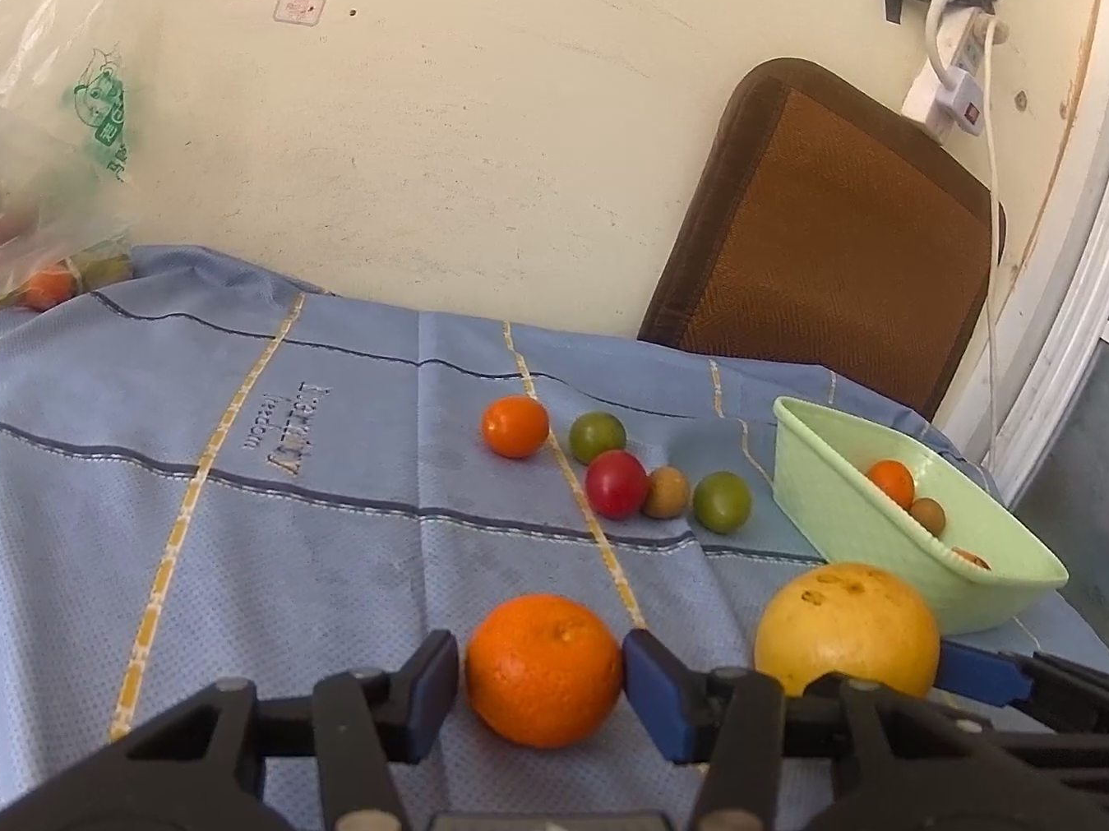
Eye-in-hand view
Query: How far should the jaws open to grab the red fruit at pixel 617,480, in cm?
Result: 2.7 cm
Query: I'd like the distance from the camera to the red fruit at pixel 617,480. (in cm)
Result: 25.4 cm
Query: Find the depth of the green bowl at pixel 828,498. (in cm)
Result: 28.8 cm
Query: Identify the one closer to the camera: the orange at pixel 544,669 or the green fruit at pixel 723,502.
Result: the orange
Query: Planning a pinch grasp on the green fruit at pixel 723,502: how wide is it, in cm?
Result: 2.8 cm
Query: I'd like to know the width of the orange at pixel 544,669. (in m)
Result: 0.037 m
